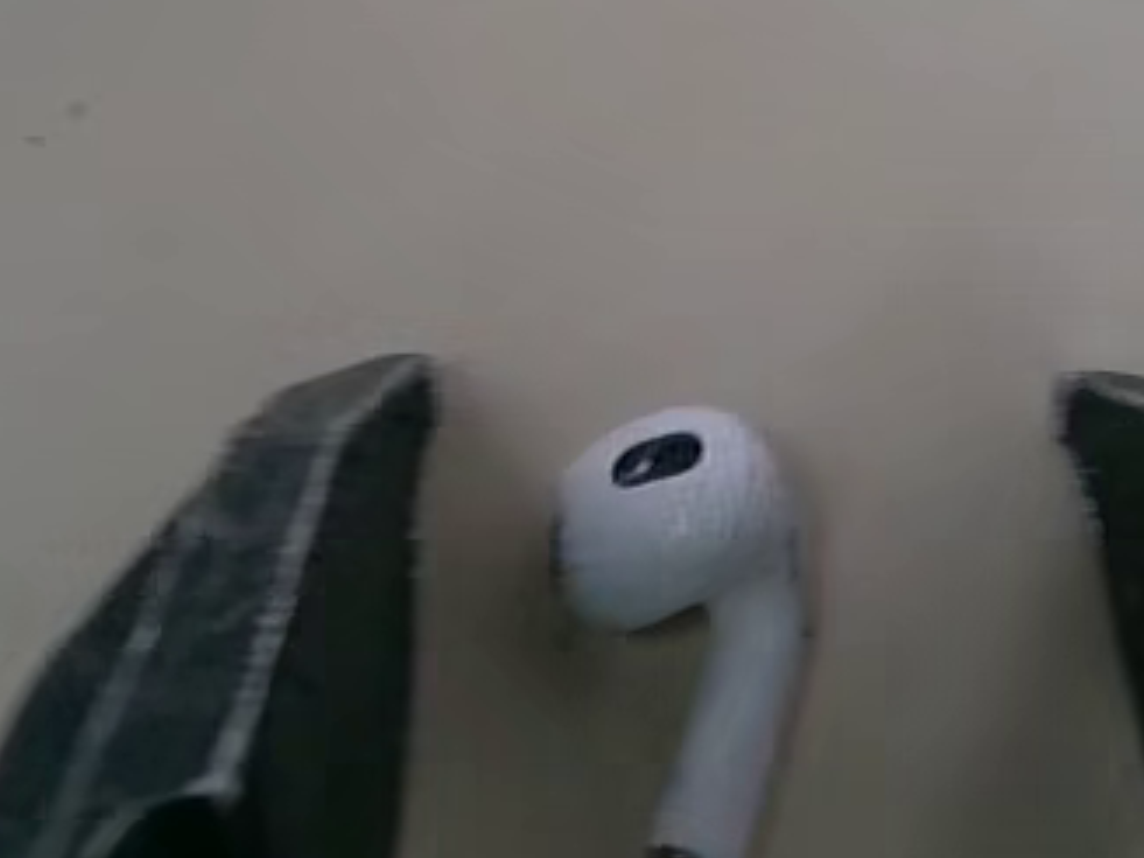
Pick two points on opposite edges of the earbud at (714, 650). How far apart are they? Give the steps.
Actual size ~ 2.7 cm
Endpoints: (639, 422), (765, 805)
Size in pixels = sqrt((765 - 639)**2 + (805 - 422)**2) = 403 px
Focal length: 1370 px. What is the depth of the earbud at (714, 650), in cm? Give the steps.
Distance = focal length * actual size / size in pixels = 1370 * 2.7 / 403 = 9.2 cm
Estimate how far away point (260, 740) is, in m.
0.06
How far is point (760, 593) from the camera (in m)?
0.10
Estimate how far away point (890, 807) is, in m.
0.09
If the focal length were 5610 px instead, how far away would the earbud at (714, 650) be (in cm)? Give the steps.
Distance = focal length * actual size / size in pixels = 5610 * 2.7 / 403 = 37.6 cm
